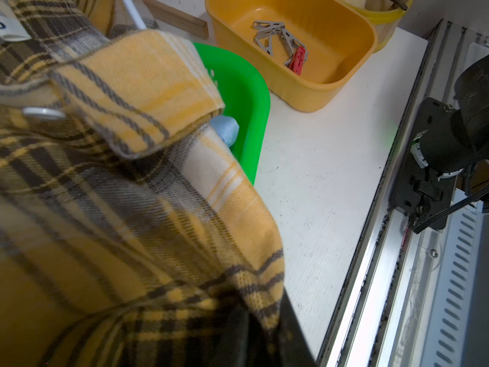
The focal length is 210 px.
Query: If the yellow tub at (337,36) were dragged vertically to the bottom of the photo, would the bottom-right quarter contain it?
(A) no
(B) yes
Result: B
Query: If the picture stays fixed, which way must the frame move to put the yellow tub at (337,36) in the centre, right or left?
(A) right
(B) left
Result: A
